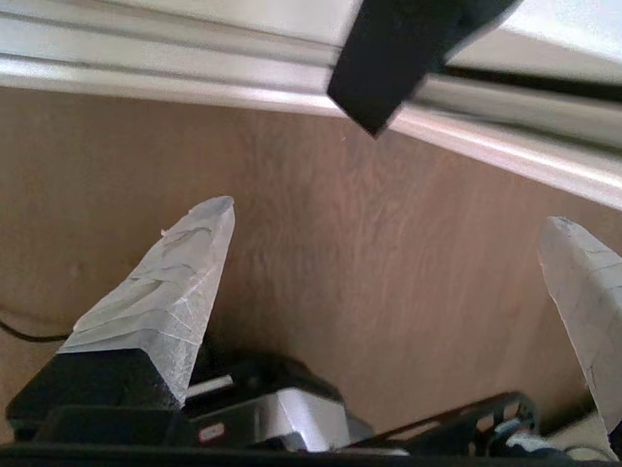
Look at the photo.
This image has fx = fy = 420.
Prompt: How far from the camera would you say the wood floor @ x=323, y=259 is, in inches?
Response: I'd estimate 35.6 in.

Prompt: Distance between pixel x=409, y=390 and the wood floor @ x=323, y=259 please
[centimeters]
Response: About 54.6 cm, straight-line.

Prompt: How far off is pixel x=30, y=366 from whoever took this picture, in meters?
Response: 0.688 m, roughly.

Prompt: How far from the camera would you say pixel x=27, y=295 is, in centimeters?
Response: Around 65.8 cm.

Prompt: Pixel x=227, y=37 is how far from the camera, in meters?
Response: I'd estimate 0.600 m.

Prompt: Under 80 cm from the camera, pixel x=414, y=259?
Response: No

